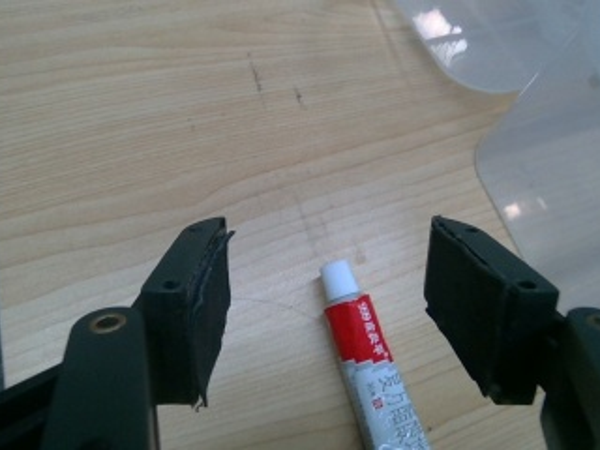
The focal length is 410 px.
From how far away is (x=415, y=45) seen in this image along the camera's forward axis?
26.3cm

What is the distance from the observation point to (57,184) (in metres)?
0.202

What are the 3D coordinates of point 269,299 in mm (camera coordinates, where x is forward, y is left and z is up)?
(193, 15, -35)

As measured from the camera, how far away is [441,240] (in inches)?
3.72

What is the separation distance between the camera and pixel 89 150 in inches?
8.30

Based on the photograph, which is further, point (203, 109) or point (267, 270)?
point (203, 109)

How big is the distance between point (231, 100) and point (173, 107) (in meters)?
0.033

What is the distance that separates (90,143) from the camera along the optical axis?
0.697ft

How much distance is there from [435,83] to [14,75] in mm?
247

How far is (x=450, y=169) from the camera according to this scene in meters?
0.232

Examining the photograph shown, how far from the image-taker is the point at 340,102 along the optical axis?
240 mm

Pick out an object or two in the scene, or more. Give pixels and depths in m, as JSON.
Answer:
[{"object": "glue tube", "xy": [362, 360], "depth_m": 0.169}]

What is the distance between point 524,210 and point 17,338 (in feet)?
0.812

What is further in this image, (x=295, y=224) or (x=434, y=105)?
(x=434, y=105)

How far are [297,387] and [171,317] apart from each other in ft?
0.411

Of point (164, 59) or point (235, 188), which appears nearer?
point (235, 188)

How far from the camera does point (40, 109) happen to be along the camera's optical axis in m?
0.216

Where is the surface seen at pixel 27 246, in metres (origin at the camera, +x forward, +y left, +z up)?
(0.189, 0.131, -0.010)
